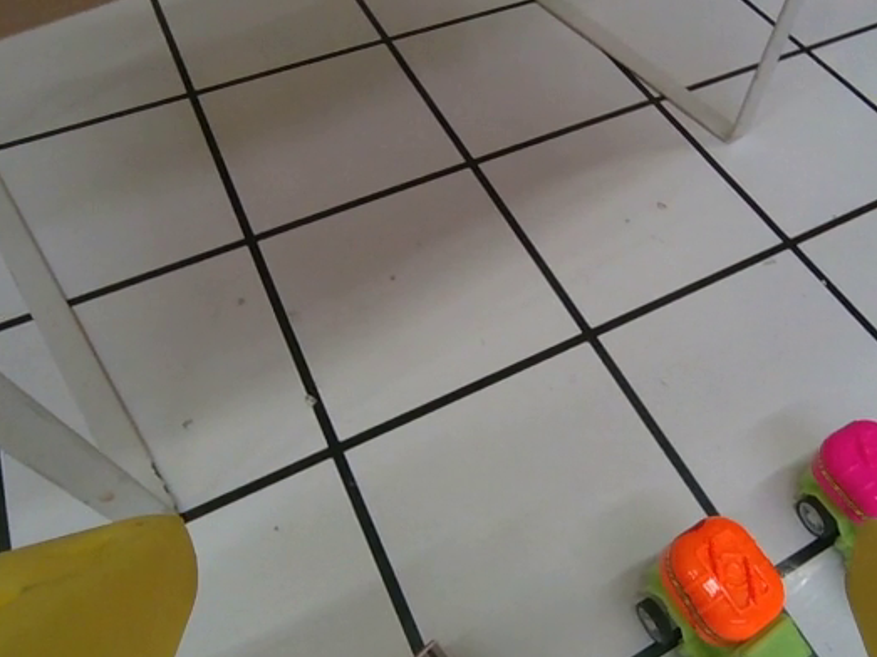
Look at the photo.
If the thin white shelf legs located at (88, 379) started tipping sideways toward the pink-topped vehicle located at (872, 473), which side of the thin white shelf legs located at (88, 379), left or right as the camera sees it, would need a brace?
right
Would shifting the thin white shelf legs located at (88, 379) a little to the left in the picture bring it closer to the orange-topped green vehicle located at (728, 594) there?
no
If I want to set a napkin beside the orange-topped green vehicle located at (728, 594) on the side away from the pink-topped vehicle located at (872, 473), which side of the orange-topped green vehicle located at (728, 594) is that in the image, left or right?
left
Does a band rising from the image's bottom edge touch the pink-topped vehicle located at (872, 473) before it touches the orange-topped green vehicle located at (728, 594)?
no
